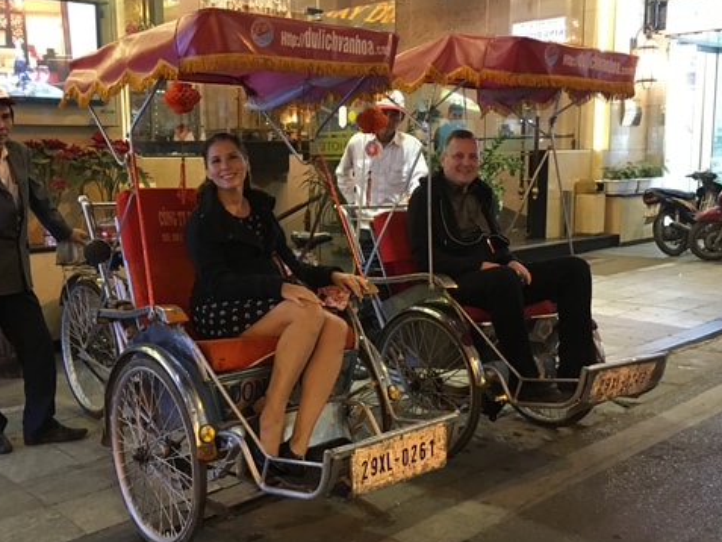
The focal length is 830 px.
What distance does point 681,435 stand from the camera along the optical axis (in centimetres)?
499

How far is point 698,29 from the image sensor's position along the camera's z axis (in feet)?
42.5

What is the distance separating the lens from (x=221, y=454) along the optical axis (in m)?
3.32

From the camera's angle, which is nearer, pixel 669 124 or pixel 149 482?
pixel 149 482

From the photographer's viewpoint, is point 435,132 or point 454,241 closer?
point 454,241

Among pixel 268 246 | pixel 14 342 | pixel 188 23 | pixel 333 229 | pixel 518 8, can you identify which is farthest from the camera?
pixel 518 8

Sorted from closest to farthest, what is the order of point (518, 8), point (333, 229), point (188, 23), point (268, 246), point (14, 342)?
1. point (188, 23)
2. point (268, 246)
3. point (14, 342)
4. point (333, 229)
5. point (518, 8)

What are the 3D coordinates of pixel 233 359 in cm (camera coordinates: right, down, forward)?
(-55, 38, 353)

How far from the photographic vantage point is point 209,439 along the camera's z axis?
322cm

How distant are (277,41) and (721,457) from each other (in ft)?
10.7

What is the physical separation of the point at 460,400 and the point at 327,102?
71.7 inches

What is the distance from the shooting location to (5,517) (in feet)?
12.2

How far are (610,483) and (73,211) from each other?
465cm

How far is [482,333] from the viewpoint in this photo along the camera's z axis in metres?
4.59

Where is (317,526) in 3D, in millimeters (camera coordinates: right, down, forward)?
(-201, 1164, 3747)

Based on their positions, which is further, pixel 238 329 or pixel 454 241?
pixel 454 241

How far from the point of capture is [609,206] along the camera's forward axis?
43.7ft

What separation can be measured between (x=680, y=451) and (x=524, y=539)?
60.7 inches

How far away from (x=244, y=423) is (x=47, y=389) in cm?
189

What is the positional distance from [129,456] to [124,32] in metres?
4.60

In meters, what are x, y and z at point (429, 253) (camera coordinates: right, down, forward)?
(0.38, -0.10, 4.72)

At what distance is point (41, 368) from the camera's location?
15.2 ft

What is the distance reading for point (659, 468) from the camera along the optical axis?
14.7 ft
